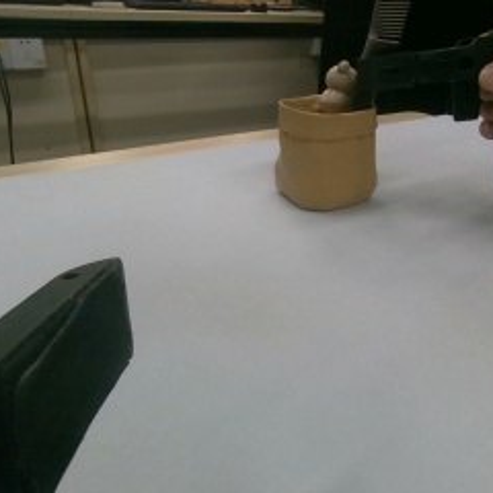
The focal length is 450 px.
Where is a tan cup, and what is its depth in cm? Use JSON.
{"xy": [325, 161], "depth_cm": 32.9}
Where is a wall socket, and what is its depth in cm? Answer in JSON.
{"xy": [21, 52], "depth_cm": 121.8}
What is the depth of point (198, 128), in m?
1.643
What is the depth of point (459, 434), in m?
0.178
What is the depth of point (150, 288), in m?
0.252
